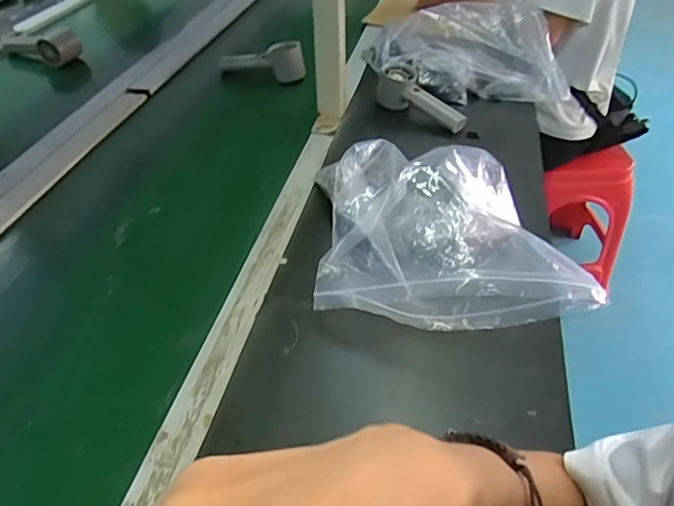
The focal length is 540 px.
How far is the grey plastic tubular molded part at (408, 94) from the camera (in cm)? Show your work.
Edge pixels: (377, 85), (467, 118)
Physical span ≈ 15.3 cm
Span in the image = √((467 − 377)² + (118 − 85)²) = 96 px
Depth = focal length × physical span / span in the image = 540 × 15.3 / 96 = 86.1 cm
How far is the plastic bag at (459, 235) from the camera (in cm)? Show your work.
Edge pixels: (313, 286), (606, 291)
Physical span ≈ 31.6 cm
Span in the image = √((606 − 313)² + (291 − 286)²) = 293 px
Depth = focal length × physical span / span in the image = 540 × 31.6 / 293 = 58.2 cm
